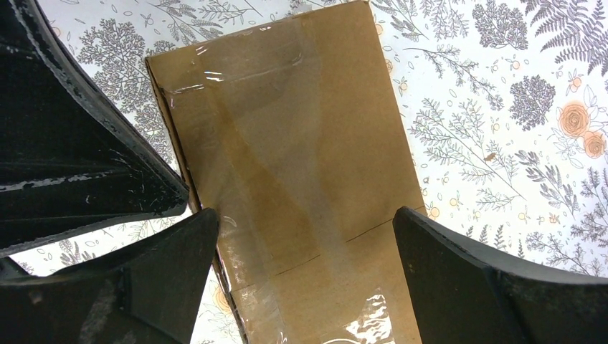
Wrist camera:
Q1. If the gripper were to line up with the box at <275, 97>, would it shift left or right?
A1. I'm going with left.

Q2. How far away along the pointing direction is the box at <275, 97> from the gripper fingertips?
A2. 0.044m ahead.

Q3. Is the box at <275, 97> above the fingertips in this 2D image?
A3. Yes.

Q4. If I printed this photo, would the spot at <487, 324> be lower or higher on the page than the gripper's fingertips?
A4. In the photo, the spot at <487, 324> appears lower than the gripper's fingertips.

